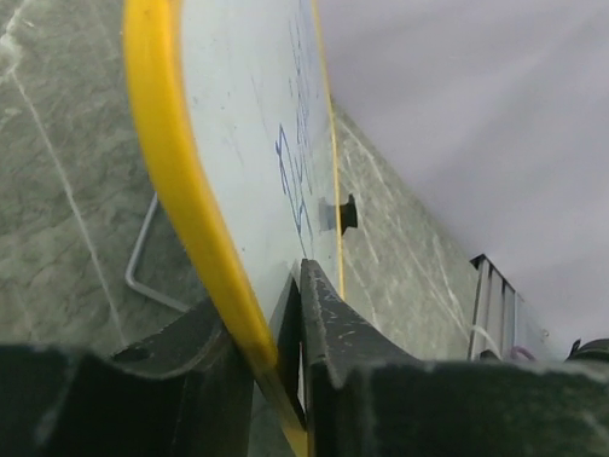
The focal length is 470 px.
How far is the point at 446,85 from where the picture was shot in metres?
0.586

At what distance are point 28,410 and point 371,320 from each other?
1.265 feet

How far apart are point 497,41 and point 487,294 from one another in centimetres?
30.9

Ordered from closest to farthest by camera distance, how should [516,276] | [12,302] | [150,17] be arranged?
[150,17], [12,302], [516,276]

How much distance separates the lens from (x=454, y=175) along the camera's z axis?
63.0cm

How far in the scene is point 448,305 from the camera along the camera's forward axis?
0.522 metres

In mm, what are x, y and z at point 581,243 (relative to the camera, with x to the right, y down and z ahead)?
(359, 20, 612)

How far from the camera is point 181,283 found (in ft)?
0.944

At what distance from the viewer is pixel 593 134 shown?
552 millimetres

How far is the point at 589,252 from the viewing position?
0.614 m

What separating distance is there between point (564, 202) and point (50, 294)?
0.588m

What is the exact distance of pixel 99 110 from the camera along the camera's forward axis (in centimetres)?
31.4

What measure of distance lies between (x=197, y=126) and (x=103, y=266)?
0.213 meters

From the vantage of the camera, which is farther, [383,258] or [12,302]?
[383,258]

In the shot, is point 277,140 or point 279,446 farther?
point 279,446

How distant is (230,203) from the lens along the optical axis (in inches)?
3.15

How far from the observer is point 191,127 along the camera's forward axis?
6.6 cm

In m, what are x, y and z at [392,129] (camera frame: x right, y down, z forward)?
(0.117, -0.132, 0.632)

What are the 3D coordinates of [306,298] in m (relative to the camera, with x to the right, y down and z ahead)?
(0.000, 0.015, 0.107)

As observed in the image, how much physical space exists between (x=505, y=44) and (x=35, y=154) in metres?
0.510

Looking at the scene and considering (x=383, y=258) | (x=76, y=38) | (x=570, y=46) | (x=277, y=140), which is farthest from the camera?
(x=570, y=46)

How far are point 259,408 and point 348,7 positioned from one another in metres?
0.501

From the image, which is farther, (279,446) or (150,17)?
(279,446)
